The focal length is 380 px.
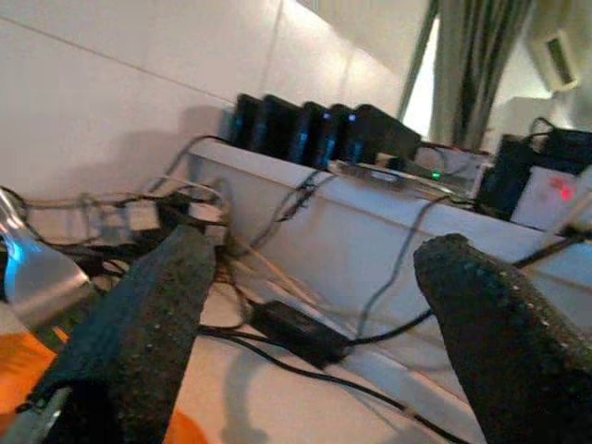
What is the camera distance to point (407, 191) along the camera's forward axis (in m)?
0.398

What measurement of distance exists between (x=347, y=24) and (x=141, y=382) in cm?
104.6

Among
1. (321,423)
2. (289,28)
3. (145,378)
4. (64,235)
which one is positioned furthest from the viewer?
(289,28)

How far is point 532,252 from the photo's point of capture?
331 millimetres

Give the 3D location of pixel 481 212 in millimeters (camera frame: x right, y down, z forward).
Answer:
(221, -9, 424)

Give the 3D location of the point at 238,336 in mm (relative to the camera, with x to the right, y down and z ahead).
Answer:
(-67, 149, 476)

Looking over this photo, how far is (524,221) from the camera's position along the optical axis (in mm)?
392

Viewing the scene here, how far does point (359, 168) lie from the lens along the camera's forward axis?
0.429m

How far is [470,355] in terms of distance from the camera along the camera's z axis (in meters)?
0.077

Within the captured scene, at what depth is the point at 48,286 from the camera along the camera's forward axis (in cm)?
14.7

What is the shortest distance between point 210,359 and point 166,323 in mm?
391

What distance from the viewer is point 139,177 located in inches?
28.61

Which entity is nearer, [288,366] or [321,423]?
[321,423]

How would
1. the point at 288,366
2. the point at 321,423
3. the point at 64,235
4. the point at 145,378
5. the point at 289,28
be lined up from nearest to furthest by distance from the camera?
the point at 145,378 → the point at 321,423 → the point at 288,366 → the point at 64,235 → the point at 289,28

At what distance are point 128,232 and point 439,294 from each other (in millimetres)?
731

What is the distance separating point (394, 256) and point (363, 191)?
0.307 ft

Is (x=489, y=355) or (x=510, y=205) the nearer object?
(x=489, y=355)

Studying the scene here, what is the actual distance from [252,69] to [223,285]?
487mm

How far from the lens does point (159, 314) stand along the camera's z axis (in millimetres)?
69

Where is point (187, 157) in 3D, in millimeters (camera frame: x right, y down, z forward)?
(-216, -131, 777)

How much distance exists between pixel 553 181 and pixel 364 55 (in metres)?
0.760

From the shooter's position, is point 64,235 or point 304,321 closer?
point 304,321

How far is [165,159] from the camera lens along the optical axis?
0.752 m
